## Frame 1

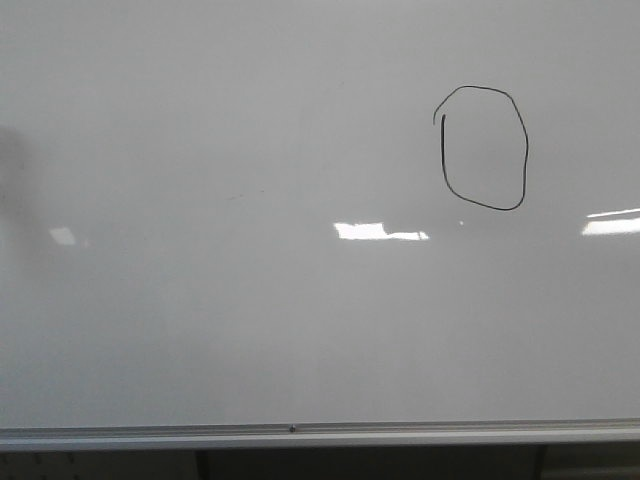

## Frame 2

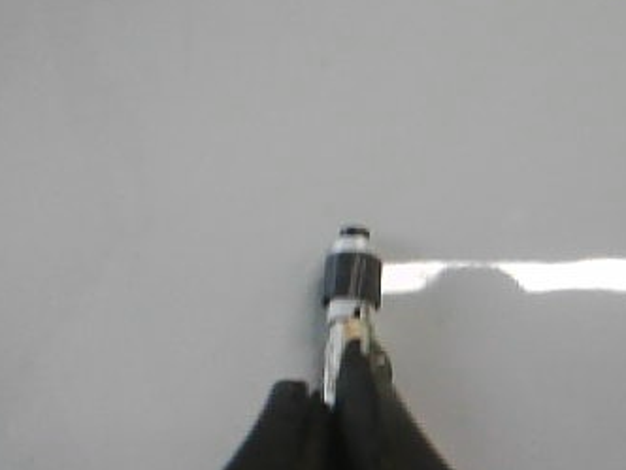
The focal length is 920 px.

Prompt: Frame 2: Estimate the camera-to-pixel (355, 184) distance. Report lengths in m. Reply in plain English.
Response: I'd say 0.399 m.

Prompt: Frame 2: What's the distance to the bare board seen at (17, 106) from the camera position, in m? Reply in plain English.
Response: Its depth is about 0.408 m.

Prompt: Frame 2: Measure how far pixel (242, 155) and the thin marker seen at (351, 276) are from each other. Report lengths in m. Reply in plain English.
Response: They're about 0.076 m apart.

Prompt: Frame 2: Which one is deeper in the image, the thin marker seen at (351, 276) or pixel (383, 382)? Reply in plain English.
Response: The thin marker seen at (351, 276).

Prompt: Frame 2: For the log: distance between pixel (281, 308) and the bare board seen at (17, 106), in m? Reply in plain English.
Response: Estimated: 0.146 m.

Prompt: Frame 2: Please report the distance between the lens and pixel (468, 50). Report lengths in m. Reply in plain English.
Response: Around 0.405 m.

